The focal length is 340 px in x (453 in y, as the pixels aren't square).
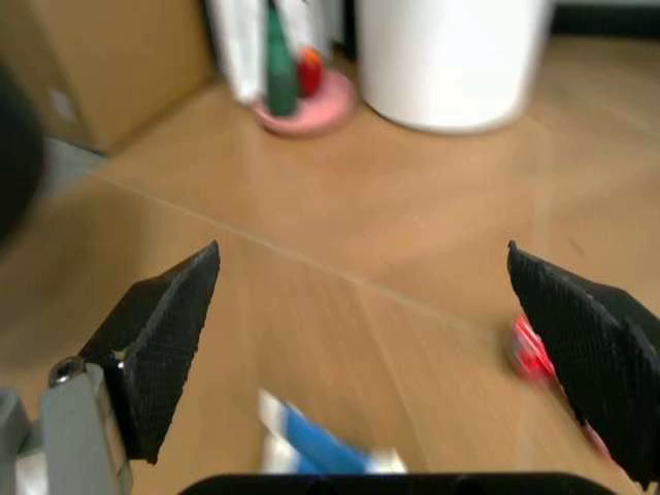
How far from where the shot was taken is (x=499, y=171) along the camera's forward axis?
0.56m

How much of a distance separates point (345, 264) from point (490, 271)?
18.9 cm

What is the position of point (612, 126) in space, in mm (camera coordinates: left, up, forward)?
(-525, 173, 609)

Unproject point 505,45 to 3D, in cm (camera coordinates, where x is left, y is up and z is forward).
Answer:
(-29.3, 25.2, 54.2)

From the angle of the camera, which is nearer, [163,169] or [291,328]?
[291,328]

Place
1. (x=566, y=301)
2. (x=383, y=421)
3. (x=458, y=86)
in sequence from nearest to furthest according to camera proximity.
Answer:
(x=566, y=301) < (x=383, y=421) < (x=458, y=86)

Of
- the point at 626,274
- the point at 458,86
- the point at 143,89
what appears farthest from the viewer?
the point at 143,89

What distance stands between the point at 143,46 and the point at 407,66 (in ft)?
1.82

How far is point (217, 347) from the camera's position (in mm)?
404

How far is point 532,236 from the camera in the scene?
464mm

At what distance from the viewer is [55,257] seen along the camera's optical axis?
53.3 centimetres

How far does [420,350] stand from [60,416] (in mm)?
357

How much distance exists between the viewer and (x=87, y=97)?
64.6 cm

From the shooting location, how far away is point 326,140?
2.205ft

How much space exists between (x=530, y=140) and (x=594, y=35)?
47.8 centimetres

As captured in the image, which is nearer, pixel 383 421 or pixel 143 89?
pixel 383 421

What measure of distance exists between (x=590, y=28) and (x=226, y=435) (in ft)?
3.55

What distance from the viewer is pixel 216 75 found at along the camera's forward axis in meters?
0.89

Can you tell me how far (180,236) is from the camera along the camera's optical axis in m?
0.54

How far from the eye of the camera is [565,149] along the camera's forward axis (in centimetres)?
57.9

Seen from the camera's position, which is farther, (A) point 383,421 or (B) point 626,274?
(B) point 626,274

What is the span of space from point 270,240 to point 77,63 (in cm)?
47.2

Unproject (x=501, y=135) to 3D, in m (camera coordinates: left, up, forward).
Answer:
(-0.327, 0.163, 0.622)
